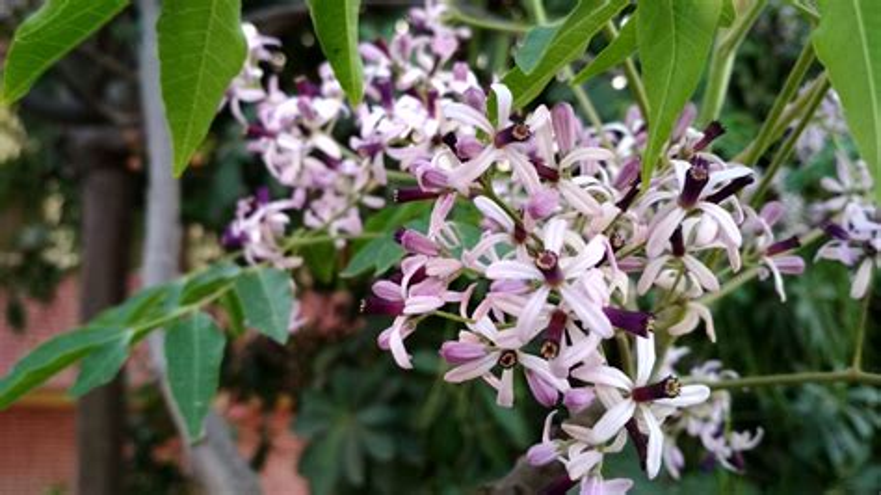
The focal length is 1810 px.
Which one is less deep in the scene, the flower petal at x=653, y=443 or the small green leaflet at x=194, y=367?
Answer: the flower petal
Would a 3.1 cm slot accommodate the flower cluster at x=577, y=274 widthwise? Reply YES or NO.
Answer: NO
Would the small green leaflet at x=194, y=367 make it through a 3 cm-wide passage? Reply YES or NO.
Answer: YES
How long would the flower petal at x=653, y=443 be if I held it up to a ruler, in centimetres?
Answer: 1.0 cm
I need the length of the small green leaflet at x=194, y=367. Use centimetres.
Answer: 2.6 cm
